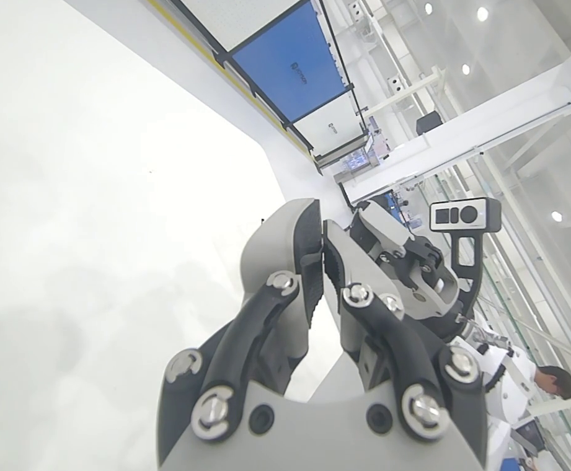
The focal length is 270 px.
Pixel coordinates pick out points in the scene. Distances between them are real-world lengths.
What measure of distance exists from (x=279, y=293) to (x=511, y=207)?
5.141 metres

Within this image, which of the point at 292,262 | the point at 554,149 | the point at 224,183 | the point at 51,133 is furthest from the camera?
the point at 554,149

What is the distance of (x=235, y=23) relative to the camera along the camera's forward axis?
1677 mm

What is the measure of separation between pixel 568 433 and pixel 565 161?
3982 millimetres

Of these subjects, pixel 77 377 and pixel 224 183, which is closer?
pixel 77 377

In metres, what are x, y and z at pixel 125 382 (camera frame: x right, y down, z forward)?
(-0.126, 0.114, 0.254)

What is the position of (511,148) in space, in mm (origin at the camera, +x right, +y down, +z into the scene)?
(3272, -1270, 3501)

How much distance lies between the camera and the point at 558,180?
124.64 inches

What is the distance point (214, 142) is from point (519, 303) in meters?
5.682

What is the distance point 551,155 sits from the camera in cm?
310.6

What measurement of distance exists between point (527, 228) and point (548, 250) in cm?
42.1

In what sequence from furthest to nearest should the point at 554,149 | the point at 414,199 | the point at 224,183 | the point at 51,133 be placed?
the point at 414,199
the point at 554,149
the point at 224,183
the point at 51,133

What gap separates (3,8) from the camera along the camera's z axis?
258 millimetres

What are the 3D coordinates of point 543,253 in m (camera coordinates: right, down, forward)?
(3.897, 0.244, 3.779)

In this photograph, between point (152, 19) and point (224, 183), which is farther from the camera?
point (152, 19)

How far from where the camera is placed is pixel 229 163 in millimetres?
545

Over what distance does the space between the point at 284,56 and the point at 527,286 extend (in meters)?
5.043

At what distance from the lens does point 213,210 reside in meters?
0.447

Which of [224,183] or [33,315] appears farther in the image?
[224,183]

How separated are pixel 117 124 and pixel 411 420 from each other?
389 millimetres

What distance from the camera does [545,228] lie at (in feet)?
12.146

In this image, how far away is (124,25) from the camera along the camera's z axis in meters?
1.301

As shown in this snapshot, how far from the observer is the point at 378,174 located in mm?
3515
